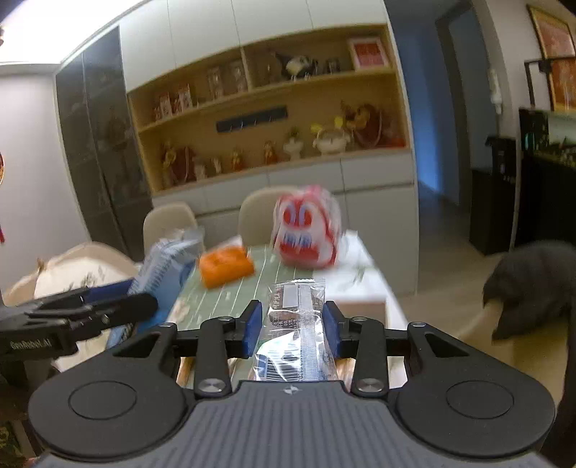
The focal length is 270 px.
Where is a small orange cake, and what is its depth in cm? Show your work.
Location: (223, 265)
Edges: (200, 273), (247, 257)
Span in the image = sqrt((247 - 200)^2 + (273 - 257)^2) = 50 px
True span ≈ 14.2 cm
Depth = focal length * true span / span in the image = 270 * 14.2 / 50 = 76.7 cm
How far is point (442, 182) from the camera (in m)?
2.985
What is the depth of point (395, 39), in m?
2.424
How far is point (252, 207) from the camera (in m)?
1.313
